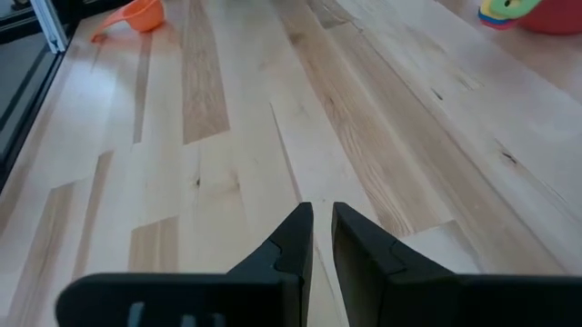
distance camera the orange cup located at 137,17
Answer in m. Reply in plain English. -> Measured from the camera, the orange cup located at 137,17 is 0.421 meters away.
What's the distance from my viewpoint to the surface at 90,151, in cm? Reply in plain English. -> From where the picture was taken, the surface at 90,151 is about 29.8 centimeters away.
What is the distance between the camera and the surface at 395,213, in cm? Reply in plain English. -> In camera coordinates, the surface at 395,213 has a depth of 18.7 centimeters.
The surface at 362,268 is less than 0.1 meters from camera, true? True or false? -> true
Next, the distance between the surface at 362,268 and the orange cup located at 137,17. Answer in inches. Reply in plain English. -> A string stretched from the surface at 362,268 to the orange cup located at 137,17 would measure 19.3 inches.
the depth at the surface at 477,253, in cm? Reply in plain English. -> The distance from the camera to the surface at 477,253 is 16.3 centimeters.
